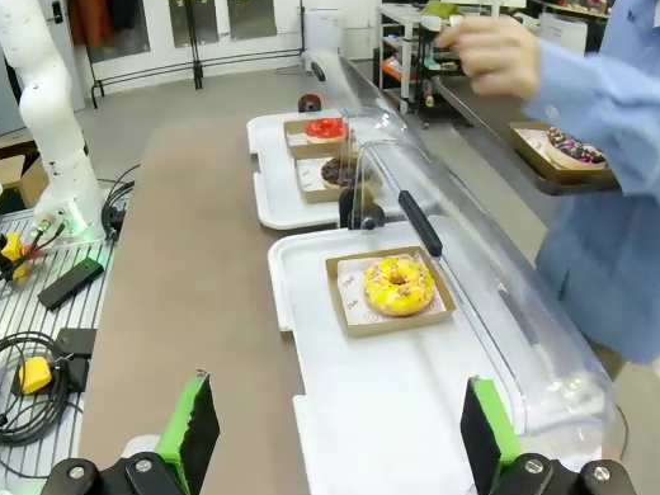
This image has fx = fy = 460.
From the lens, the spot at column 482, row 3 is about 105.7 inches away.
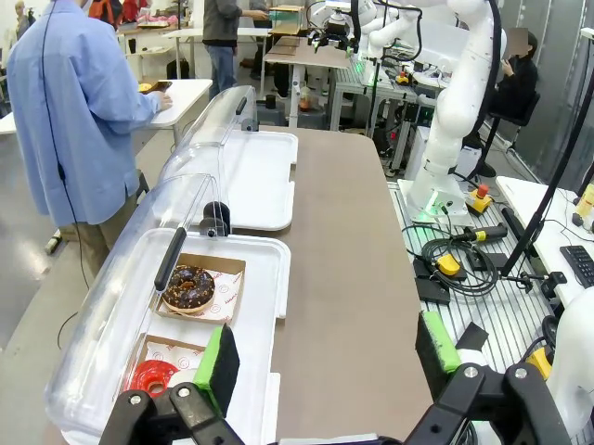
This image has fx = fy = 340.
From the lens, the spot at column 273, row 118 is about 116.6 inches away.
